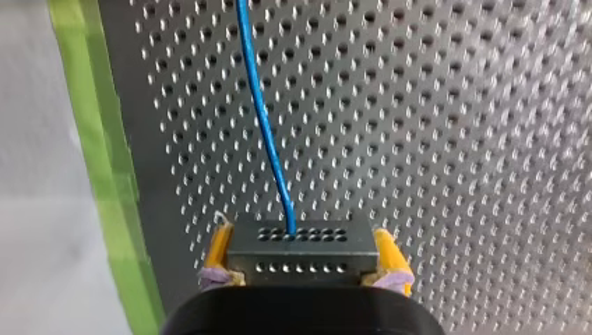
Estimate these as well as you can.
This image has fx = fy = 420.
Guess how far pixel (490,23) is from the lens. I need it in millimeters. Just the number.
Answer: 293
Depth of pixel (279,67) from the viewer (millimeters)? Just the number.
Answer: 323
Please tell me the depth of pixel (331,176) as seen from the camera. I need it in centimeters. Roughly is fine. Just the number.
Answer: 35
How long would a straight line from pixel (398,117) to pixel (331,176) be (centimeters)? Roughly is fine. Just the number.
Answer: 7
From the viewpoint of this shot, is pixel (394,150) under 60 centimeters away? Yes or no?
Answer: yes
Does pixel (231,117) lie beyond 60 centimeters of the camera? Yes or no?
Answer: no
